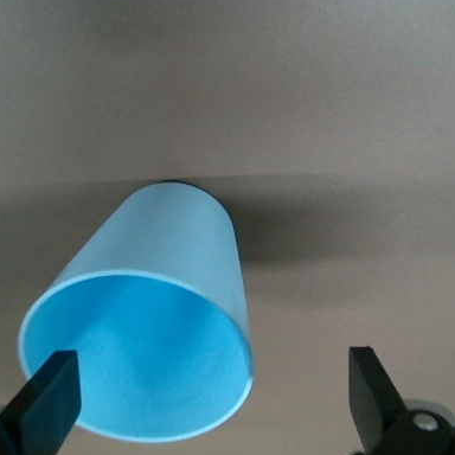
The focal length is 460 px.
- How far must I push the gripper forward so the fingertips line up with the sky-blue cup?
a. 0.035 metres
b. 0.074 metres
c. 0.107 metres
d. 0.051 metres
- d
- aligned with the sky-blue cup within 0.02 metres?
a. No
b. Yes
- a
